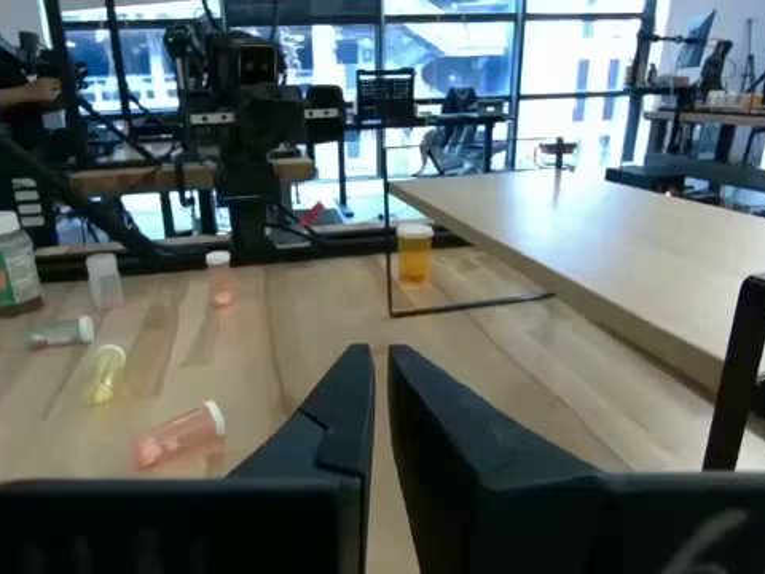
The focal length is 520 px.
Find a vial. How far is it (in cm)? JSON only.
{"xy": [195, 428], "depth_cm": 36.6}
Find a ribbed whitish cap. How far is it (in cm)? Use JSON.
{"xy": [411, 230], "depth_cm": 64.7}
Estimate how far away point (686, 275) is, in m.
0.249
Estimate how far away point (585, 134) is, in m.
4.333
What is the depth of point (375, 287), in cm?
64.2
